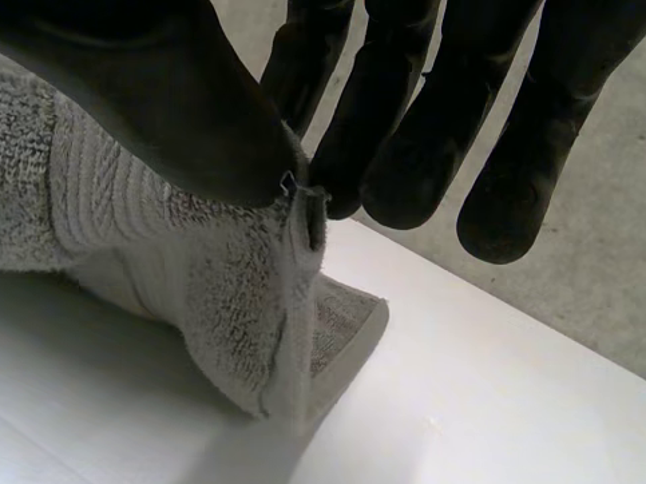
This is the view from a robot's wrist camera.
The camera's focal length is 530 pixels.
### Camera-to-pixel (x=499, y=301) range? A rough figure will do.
67 cm

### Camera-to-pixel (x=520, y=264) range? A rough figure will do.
66 cm

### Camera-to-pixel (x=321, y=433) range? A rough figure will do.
29 cm

